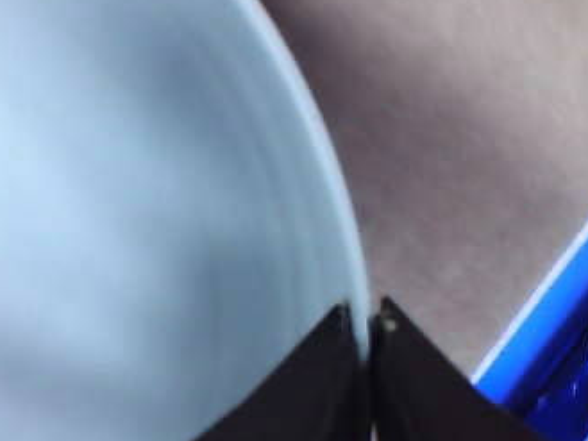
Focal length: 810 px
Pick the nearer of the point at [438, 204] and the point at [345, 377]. point at [345, 377]
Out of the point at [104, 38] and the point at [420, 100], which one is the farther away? point at [420, 100]
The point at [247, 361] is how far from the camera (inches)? 6.4
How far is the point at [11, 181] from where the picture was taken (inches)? 7.0
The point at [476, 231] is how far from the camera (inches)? 13.5
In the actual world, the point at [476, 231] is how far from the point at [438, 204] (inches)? 0.8
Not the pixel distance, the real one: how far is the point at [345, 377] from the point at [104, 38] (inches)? 3.3
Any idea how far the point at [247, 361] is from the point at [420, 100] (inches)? 8.9
